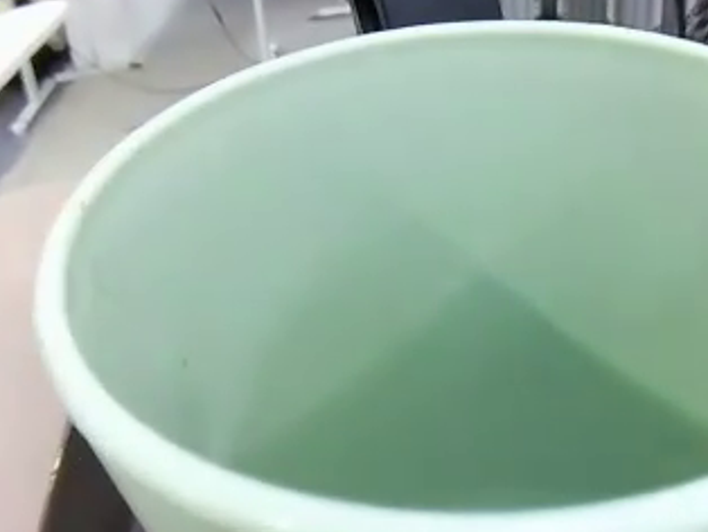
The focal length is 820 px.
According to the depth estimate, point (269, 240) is 11 cm from the camera.
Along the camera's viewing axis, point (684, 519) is 5 cm out.
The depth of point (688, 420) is 11 cm.
